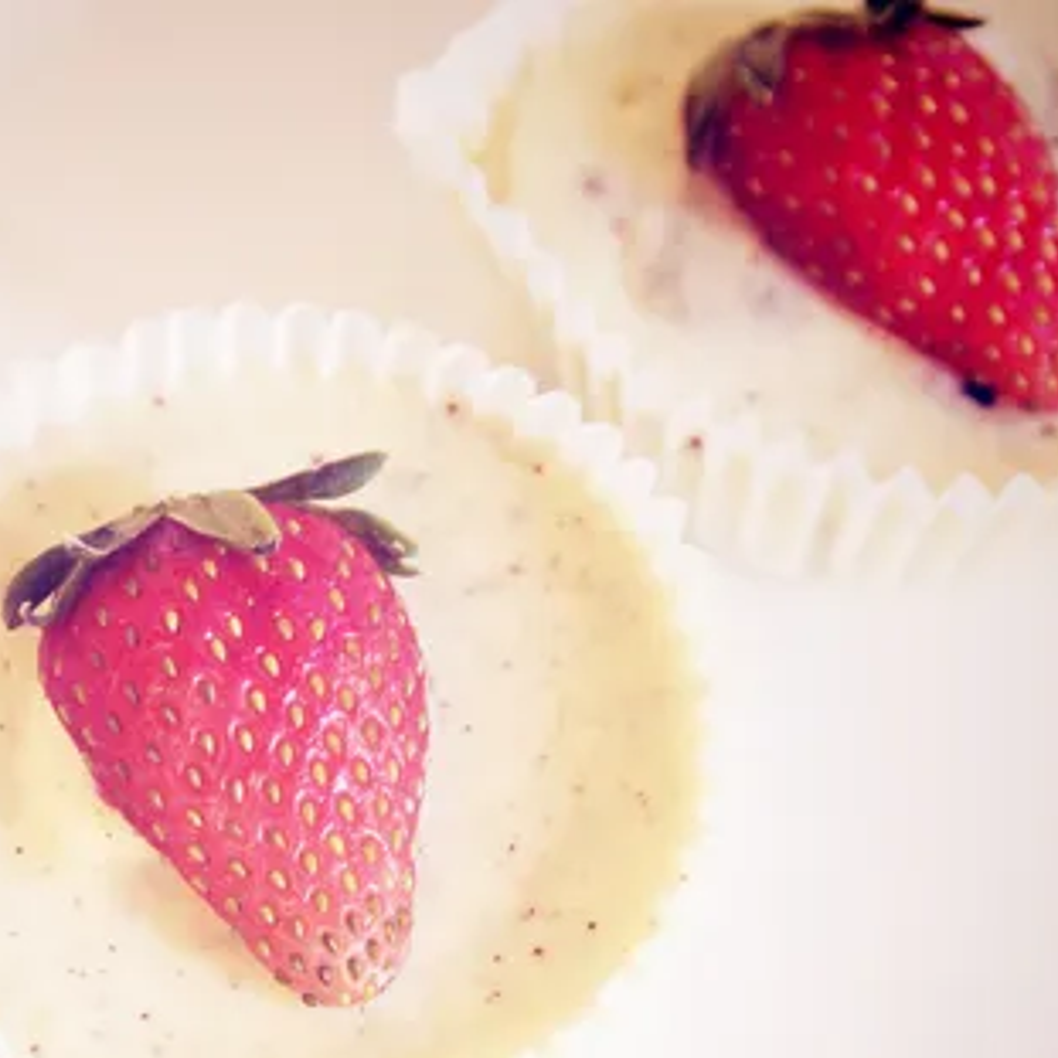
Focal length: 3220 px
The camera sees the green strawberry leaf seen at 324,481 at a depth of two hundred forty-one millimetres.
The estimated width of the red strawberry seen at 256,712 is twenty-five millimetres.
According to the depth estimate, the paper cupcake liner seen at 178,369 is two hundred sixty-five millimetres from the camera.
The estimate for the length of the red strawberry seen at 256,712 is thirty-nine millimetres.
